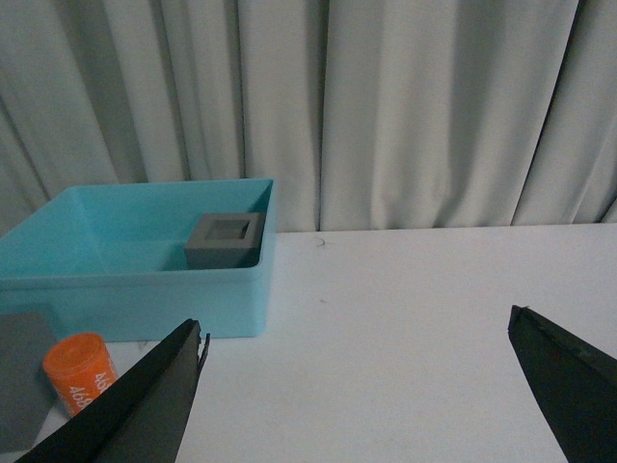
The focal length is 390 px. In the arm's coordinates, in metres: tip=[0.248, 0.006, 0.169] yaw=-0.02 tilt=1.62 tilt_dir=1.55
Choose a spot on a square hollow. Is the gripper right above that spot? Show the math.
Square hollow: pixel (226, 240)
Going straight down, the gripper lands: below the image
Error right in the image ≈ -0.116 m
Error up in the image ≈ 0.329 m
Image right, in the arm's axes = (cos(yaw), sin(yaw)) = (cos(-0.02), sin(-0.02)) = (1.000, -0.020)
Image up, in the arm's axes = (-sin(yaw), cos(yaw)) = (0.020, 1.000)
Move = error right × image right + error up × image up = -0.116 × (1.000, -0.020) + 0.329 × (0.020, 1.000) = (-0.109, 0.331) m
Goal = tip + move = (0.248, 0.006) + (-0.109, 0.331) = (0.139, 0.337) m
Distance to move = √((-0.109)² + 0.331²) = 0.348 m
Lined up (within 0.02 m)? 0.348 ≥ 0.02, so no
